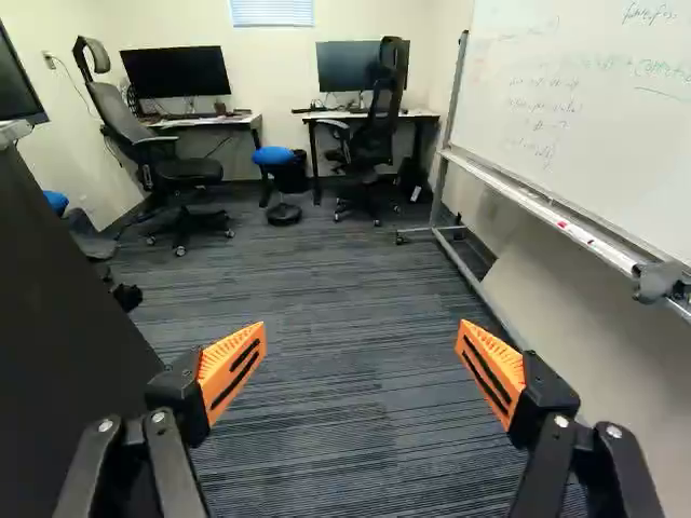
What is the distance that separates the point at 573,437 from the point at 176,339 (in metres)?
1.579

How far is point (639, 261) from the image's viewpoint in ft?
2.070

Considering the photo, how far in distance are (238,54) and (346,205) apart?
1641 mm

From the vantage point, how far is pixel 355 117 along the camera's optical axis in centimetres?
225.6

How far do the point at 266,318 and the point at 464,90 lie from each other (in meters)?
1.665

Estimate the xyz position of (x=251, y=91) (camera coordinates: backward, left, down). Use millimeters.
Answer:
(-2456, 998, -1735)

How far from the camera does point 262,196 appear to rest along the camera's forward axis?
2.691m

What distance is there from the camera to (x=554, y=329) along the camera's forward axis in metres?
1.059

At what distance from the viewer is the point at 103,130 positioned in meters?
2.042

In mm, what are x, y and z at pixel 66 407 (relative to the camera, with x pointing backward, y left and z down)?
(-529, 620, 293)

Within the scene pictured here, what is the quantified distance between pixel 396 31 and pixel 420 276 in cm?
233.5

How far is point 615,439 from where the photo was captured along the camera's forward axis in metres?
0.094

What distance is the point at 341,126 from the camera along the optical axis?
1.821m

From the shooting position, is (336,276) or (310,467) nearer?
(310,467)

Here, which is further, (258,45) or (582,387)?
(258,45)

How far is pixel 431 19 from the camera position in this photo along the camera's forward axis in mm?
2303

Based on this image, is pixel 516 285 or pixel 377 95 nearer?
pixel 516 285
